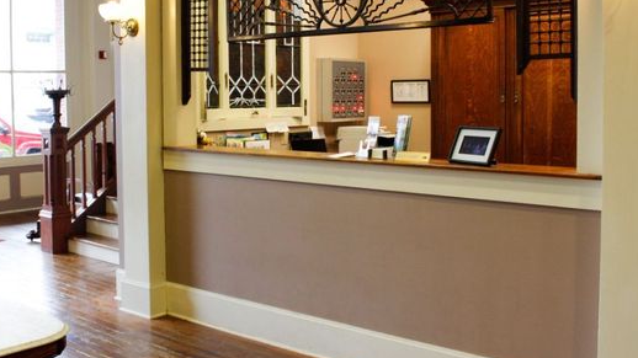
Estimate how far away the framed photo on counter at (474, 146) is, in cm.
351.4
